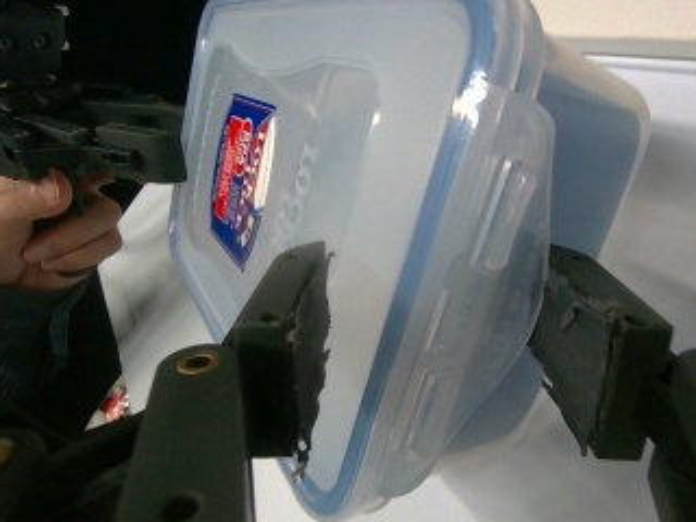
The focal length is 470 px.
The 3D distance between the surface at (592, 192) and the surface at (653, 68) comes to 4 inches.
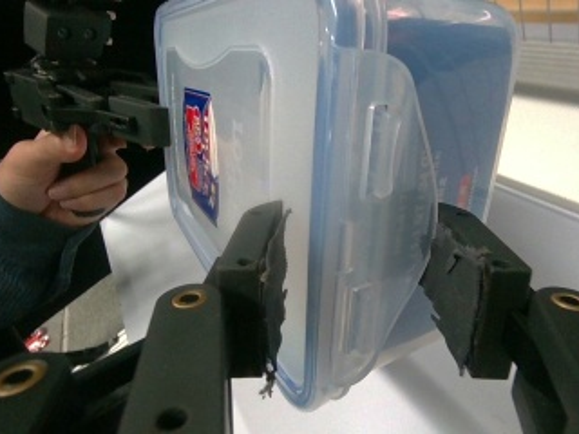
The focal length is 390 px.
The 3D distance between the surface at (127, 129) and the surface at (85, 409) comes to 8 inches.
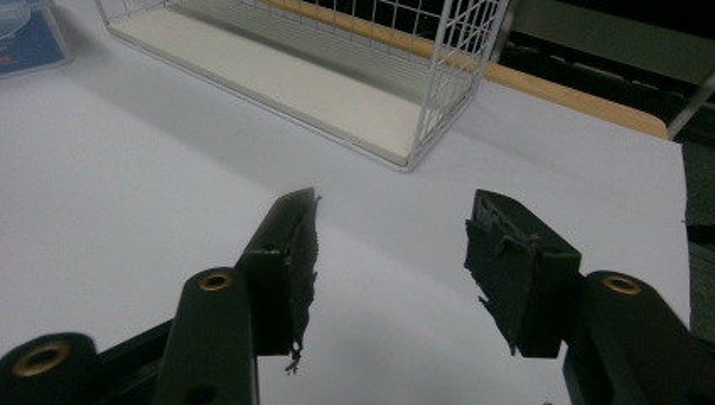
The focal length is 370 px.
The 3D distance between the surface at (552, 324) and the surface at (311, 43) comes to 16 inches.
